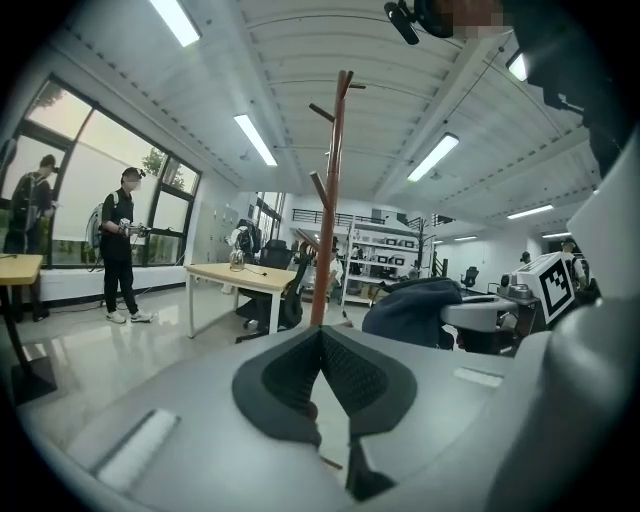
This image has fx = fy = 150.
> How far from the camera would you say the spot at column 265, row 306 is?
Approximately 115.2 centimetres
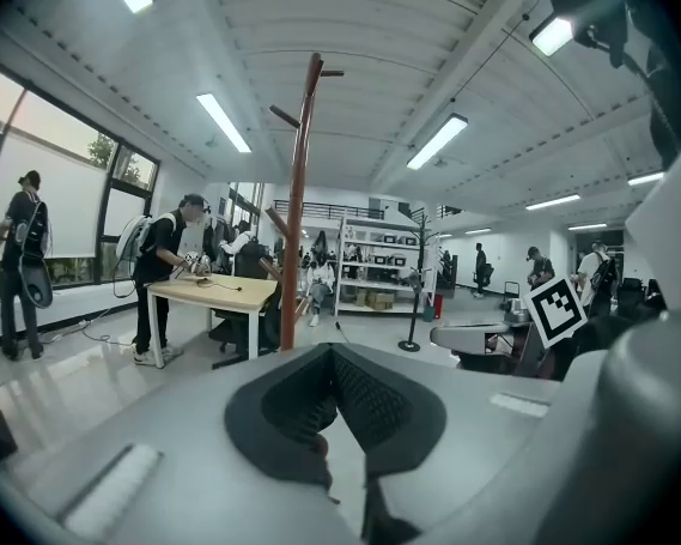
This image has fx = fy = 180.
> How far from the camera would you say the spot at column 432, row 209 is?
Approximately 402.6 centimetres
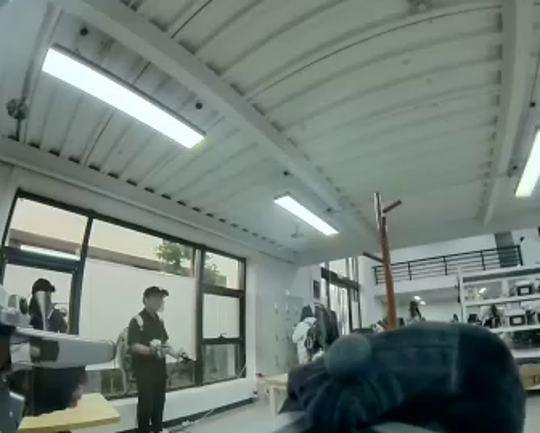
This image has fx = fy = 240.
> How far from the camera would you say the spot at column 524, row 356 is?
Approximately 165.6 centimetres
